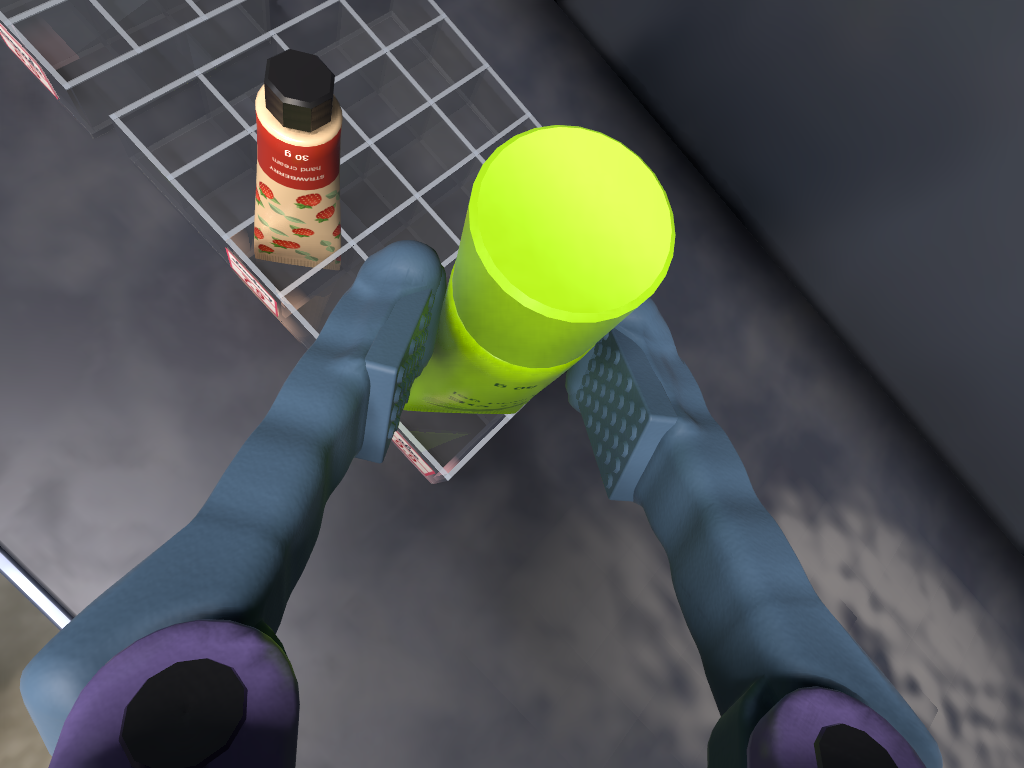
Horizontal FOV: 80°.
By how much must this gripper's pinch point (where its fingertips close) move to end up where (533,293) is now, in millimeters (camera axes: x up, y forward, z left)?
(-1, -56, -3)

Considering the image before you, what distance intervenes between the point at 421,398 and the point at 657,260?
120 millimetres

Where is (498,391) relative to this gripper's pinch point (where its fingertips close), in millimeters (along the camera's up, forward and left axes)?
(-15, -6, 2)

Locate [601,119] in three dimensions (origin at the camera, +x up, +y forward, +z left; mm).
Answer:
(145, 335, -49)

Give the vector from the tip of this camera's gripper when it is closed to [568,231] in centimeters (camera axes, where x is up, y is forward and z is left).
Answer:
(0.8, -5.3, -0.8)

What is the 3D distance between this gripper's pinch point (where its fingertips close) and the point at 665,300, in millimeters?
209

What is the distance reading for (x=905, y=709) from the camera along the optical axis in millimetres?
71

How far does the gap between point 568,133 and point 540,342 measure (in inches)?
1.17

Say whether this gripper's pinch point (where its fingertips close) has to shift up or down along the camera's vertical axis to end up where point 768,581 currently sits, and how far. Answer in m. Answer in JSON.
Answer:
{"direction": "down", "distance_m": 0.039}

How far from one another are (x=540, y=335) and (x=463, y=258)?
1.6 centimetres

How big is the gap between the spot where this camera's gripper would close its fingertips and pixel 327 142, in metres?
0.08

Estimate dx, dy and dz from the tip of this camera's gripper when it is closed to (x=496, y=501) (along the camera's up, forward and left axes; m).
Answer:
(-0.066, 0.138, 0.006)

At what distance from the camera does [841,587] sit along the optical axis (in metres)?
0.33

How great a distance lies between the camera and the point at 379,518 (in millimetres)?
256

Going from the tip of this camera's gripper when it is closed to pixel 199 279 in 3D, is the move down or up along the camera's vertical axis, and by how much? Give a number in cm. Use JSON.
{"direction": "up", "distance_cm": 3.0}

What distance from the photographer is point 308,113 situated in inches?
6.33

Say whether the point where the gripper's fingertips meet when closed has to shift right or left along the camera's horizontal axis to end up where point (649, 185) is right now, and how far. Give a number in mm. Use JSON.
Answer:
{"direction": "right", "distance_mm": 20}

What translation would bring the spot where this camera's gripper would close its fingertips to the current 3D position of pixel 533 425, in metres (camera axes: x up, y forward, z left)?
(-0.032, 0.151, -0.011)

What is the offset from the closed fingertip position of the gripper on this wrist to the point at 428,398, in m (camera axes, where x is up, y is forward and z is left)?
(-0.017, 0.048, 0.025)

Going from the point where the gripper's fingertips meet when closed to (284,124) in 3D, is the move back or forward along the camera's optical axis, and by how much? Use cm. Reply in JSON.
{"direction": "forward", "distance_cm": 3.0}
